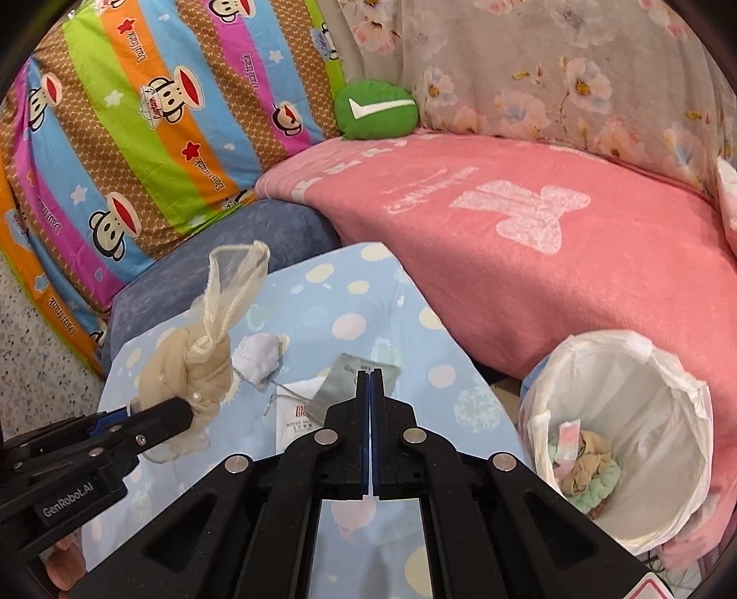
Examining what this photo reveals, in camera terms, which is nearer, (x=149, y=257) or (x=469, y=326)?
(x=469, y=326)

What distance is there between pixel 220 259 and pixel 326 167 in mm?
804

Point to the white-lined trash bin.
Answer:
(636, 415)

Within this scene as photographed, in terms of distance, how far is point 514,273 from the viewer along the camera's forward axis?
1.168 feet

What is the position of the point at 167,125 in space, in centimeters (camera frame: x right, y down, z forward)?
(-64.3, -58.5, 58.6)

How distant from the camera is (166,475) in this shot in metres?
0.251

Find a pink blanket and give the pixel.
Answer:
(530,240)

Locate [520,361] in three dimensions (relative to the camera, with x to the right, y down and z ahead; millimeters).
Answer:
(242, 82, 412)

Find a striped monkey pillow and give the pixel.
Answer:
(138, 115)

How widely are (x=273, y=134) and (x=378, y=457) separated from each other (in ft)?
3.724

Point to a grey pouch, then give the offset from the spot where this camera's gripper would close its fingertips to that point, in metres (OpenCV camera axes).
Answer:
(343, 385), offset (-0.031, 0.048, 0.183)

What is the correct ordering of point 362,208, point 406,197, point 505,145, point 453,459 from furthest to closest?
point 505,145, point 362,208, point 406,197, point 453,459

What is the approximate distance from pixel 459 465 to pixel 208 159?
1.064 meters

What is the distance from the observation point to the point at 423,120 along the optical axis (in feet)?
3.335

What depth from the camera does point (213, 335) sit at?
13.2 cm

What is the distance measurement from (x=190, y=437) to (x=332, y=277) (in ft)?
1.195

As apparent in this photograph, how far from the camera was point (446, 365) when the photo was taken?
0.303 metres

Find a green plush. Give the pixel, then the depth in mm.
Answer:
(376, 108), 971 mm

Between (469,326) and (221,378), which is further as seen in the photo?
(469,326)

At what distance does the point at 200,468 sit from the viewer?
257mm

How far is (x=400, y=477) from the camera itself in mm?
68

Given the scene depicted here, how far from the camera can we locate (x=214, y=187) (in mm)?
835

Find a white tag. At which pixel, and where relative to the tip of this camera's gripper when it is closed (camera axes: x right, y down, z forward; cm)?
(295,422), offset (-8.3, 8.6, 15.8)
